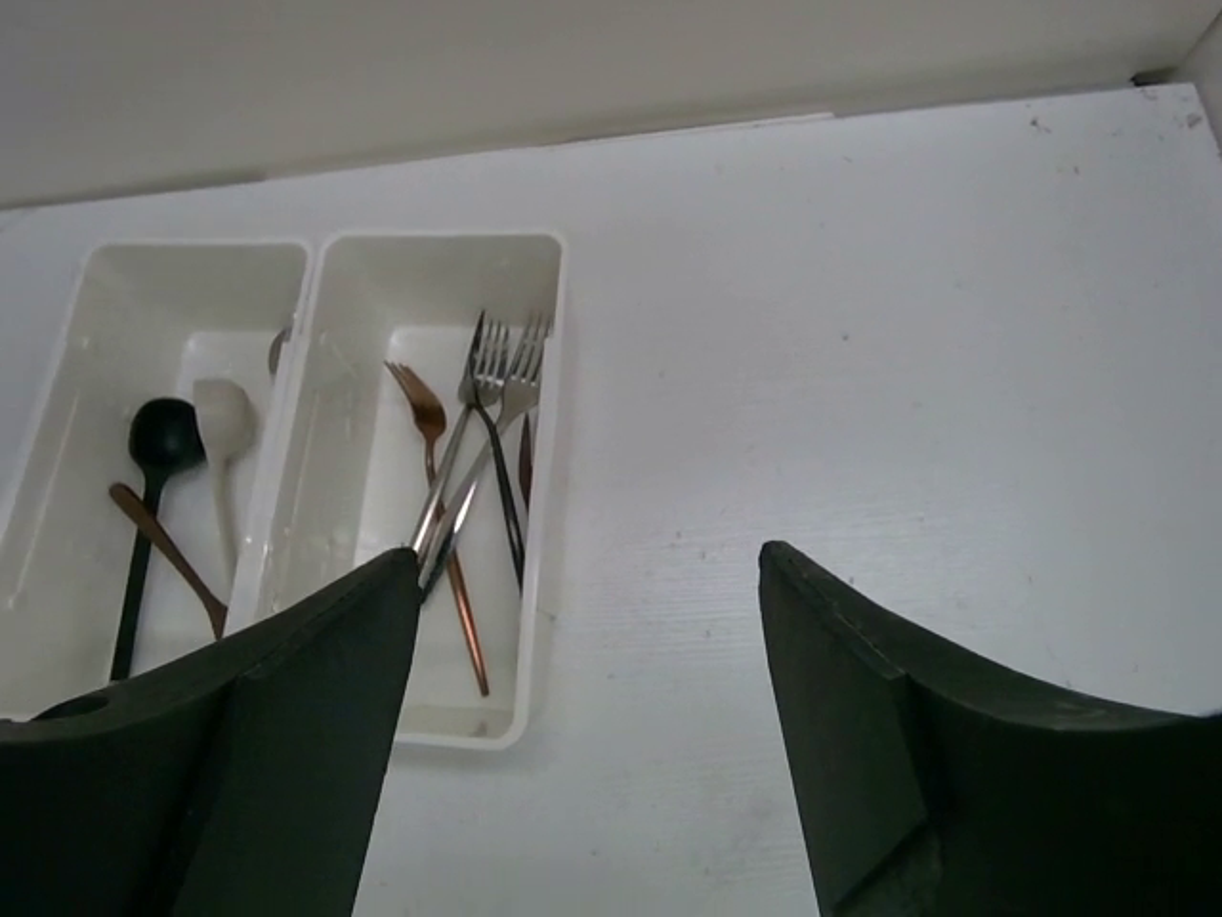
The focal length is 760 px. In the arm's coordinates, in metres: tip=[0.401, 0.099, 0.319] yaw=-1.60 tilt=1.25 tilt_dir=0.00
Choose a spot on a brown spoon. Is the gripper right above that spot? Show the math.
Brown spoon: pixel (165, 556)
Spot straight below the gripper: (656, 686)
Gap right in the picture ≈ -0.298 m
Gap up in the picture ≈ 0.077 m
Picture right, in the arm's axes = (cos(yaw), sin(yaw)) = (cos(-1.60), sin(-1.60)) = (-0.029, -1.000)
Picture up, in the arm's axes = (-sin(yaw), cos(yaw)) = (1.000, -0.029)
Move = gap right × picture right + gap up × picture up = -0.298 × (-0.029, -1.000) + 0.077 × (1.000, -0.029) = (0.086, 0.296) m
Goal = tip + move = (0.401, 0.099) + (0.086, 0.296) = (0.487, 0.395) m
Length of the move = √(0.086² + 0.296²) = 0.308 m
Lined up (within 0.02 m)? 0.308 ≥ 0.02, so no
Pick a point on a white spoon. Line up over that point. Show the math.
White spoon: pixel (226, 413)
Spot straight below the gripper: (656, 686)
Gap right in the picture ≈ -0.254 m
Gap up in the picture ≈ 0.157 m
Picture right, in the arm's axes = (cos(yaw), sin(yaw)) = (cos(-1.60), sin(-1.60)) = (-0.029, -1.000)
Picture up, in the arm's axes = (-sin(yaw), cos(yaw)) = (1.000, -0.029)
Move = gap right × picture right + gap up × picture up = -0.254 × (-0.029, -1.000) + 0.157 × (1.000, -0.029) = (0.164, 0.249) m
Goal = tip + move = (0.401, 0.099) + (0.164, 0.249) = (0.565, 0.348) m
Length of the move = √(0.164² + 0.249²) = 0.298 m
Lined up before moving (within 0.02 m)? 0.298 ≥ 0.02, so no
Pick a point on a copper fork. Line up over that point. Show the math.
Copper fork: pixel (421, 402)
Spot straight below the gripper: (656, 686)
Gap right in the picture ≈ -0.142 m
Gap up in the picture ≈ 0.172 m
Picture right, in the arm's axes = (cos(yaw), sin(yaw)) = (cos(-1.60), sin(-1.60)) = (-0.029, -1.000)
Picture up, in the arm's axes = (-sin(yaw), cos(yaw)) = (1.000, -0.029)
Move = gap right × picture right + gap up × picture up = -0.142 × (-0.029, -1.000) + 0.172 × (1.000, -0.029) = (0.176, 0.137) m
Goal = tip + move = (0.401, 0.099) + (0.176, 0.137) = (0.577, 0.236) m
Length of the move = √(0.176² + 0.137²) = 0.223 m
Lined up before moving (within 0.02 m)? 0.223 ≥ 0.02, so no
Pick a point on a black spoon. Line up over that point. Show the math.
Black spoon: pixel (163, 436)
Spot straight below the gripper: (656, 686)
Gap right in the picture ≈ -0.290 m
Gap up in the picture ≈ 0.143 m
Picture right, in the arm's axes = (cos(yaw), sin(yaw)) = (cos(-1.60), sin(-1.60)) = (-0.029, -1.000)
Picture up, in the arm's axes = (-sin(yaw), cos(yaw)) = (1.000, -0.029)
Move = gap right × picture right + gap up × picture up = -0.290 × (-0.029, -1.000) + 0.143 × (1.000, -0.029) = (0.151, 0.286) m
Goal = tip + move = (0.401, 0.099) + (0.151, 0.286) = (0.552, 0.385) m
Length of the move = √(0.151² + 0.286²) = 0.323 m
Lined up before moving (within 0.02 m)? 0.323 ≥ 0.02, so no
